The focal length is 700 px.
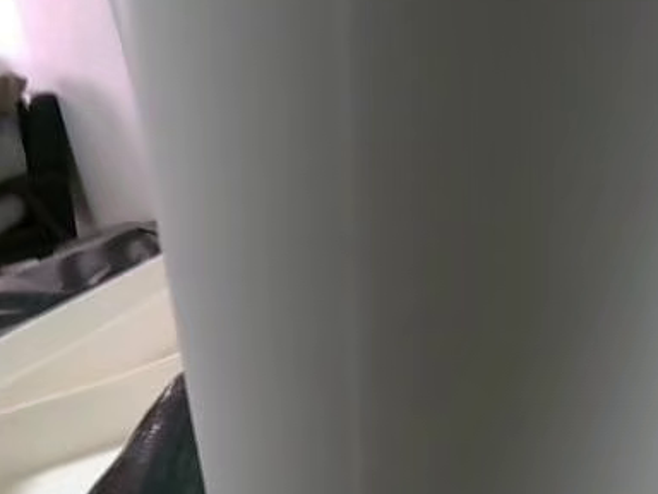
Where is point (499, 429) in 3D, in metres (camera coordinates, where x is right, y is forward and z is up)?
(0.013, 0.053, -0.014)

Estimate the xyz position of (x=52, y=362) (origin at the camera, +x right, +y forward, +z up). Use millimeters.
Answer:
(-147, 365, -62)

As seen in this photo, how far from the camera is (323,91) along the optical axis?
4.7cm

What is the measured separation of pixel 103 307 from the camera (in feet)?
1.331

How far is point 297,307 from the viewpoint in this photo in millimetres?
53

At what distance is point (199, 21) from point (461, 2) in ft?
0.059

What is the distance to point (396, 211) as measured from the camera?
4.9 centimetres

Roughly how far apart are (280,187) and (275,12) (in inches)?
0.46

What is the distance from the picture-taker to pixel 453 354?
52 mm

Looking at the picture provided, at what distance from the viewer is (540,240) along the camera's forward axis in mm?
48

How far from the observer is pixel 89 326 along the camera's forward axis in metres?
0.396

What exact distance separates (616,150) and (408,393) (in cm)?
2.3

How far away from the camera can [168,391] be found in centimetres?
7.8

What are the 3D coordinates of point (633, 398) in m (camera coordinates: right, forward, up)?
(0.024, 0.054, -0.012)

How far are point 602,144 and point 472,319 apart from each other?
0.59 inches

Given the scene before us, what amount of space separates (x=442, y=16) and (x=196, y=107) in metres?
0.019

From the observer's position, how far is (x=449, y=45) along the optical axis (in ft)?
0.145
